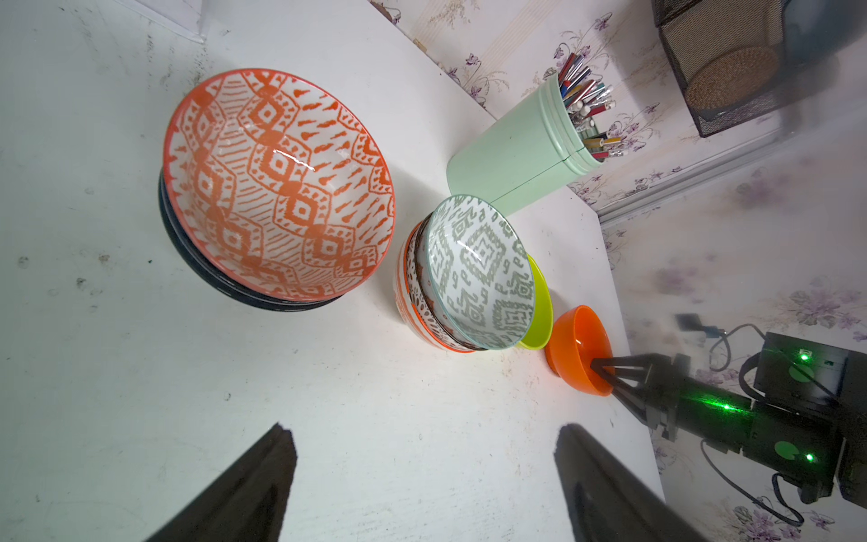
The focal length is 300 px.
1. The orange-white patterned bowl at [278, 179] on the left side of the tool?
yes
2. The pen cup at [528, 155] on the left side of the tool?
no
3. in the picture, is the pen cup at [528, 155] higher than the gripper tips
yes
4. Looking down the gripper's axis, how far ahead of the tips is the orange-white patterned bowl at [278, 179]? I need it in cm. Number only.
13.9
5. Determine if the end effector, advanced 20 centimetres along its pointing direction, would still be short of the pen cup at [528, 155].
yes
